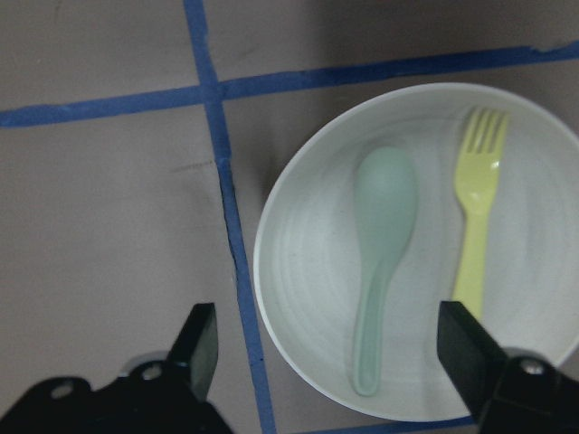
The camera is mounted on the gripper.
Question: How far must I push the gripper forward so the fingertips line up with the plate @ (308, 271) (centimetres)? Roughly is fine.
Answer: Looking down the gripper's axis, the fingertips are behind the plate @ (308, 271) by 9cm.

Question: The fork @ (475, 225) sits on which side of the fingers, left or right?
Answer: Aligning the TCP with the fork @ (475, 225) requires a shift to the right.

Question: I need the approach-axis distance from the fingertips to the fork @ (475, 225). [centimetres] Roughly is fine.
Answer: The fingertips would draw level with the fork @ (475, 225) after a forward move of 9cm.

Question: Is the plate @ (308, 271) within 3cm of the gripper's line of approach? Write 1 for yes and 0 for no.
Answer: 1

